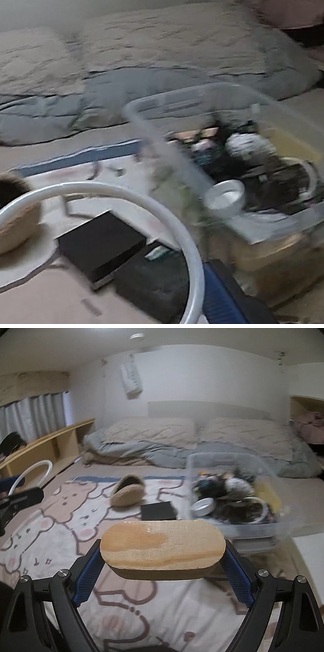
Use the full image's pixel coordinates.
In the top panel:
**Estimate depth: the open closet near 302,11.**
approx. 1268 mm

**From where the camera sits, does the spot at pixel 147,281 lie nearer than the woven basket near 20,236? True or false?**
true

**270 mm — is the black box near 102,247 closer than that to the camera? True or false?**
false

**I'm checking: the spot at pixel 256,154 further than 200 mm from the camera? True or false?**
true

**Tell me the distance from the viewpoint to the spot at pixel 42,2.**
approx. 1174 mm

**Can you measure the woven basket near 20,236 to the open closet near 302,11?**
approx. 1397 mm

